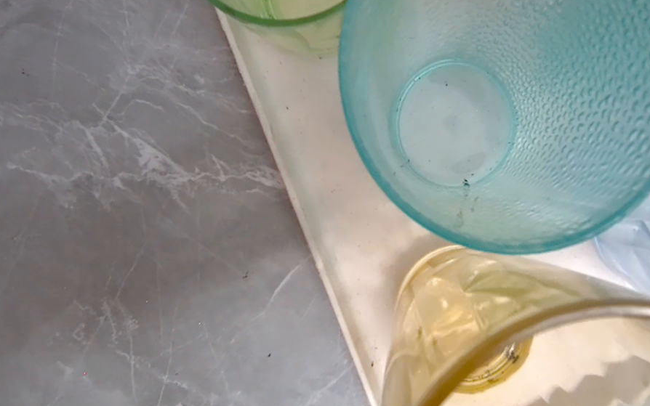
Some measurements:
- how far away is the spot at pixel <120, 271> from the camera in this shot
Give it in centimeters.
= 24.6
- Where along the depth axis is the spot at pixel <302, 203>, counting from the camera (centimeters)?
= 22.6
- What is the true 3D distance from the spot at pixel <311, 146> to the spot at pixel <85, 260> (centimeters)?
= 12.0
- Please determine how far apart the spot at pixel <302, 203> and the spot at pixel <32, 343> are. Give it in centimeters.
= 14.6
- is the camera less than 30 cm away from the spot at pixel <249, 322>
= Yes.
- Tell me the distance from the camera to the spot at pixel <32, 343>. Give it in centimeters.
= 25.5
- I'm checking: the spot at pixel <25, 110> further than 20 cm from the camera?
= Yes.
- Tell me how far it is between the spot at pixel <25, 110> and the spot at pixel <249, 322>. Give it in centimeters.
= 14.1
